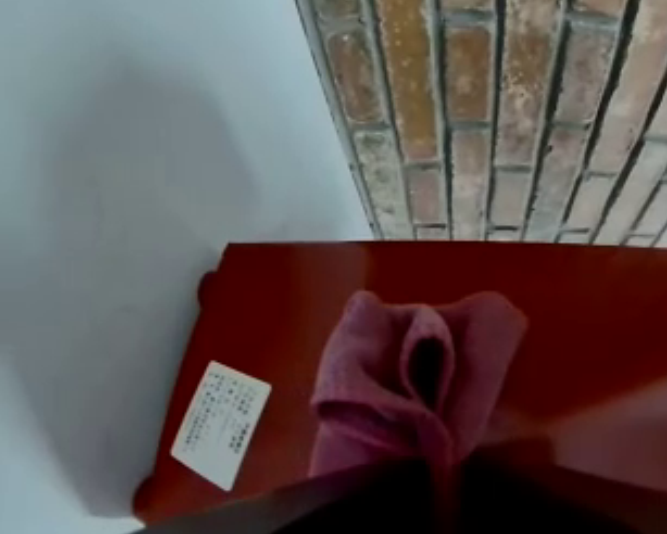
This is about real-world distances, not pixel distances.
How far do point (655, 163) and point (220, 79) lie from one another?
0.472m

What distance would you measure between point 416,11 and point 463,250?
0.818 feet

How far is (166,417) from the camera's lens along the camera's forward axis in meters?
0.162

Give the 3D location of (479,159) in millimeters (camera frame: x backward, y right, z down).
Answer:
(-374, 173, -139)

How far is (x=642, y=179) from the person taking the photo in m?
0.301

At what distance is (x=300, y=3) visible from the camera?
0.285 metres

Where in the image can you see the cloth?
(411,378)

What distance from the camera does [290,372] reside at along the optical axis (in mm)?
152

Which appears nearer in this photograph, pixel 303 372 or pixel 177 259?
pixel 303 372

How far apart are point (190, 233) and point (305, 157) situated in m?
0.167

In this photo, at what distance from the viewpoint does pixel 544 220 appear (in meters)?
0.421

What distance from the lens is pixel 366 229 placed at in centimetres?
52.6

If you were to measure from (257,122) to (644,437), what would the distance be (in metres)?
0.320

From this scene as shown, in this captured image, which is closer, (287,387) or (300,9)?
(287,387)

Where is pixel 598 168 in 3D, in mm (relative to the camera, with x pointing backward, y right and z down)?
(-318, 320, -135)

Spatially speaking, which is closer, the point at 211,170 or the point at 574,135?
the point at 211,170

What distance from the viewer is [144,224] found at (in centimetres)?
18.5

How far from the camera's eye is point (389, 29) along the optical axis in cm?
28.1
